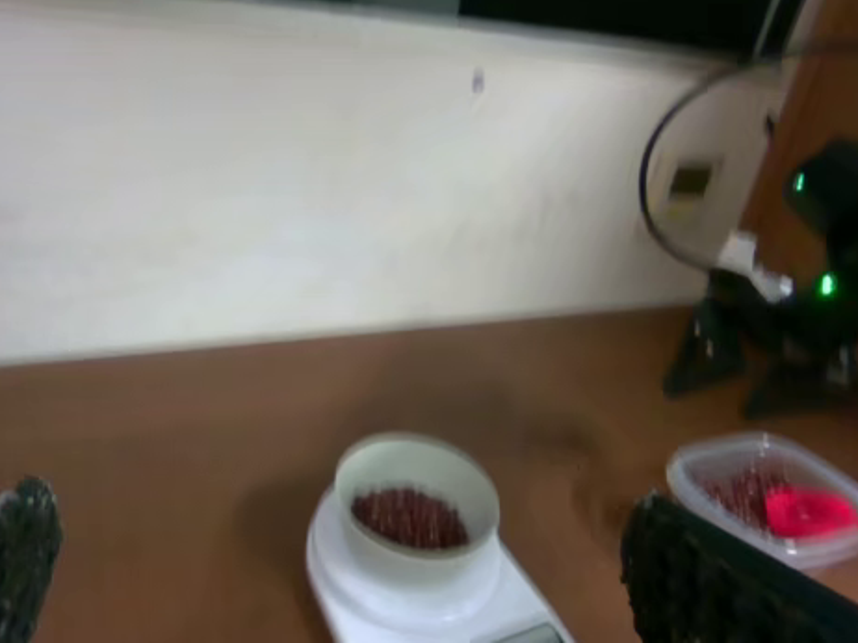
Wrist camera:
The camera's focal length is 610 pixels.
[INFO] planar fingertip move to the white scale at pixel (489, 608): Right 9.6 centimetres, then down 30.0 centimetres
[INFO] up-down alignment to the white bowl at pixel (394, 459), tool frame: Down 25.0 centimetres
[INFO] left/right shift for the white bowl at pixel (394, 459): Right 3.4 centimetres
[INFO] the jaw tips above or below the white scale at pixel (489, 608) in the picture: Above
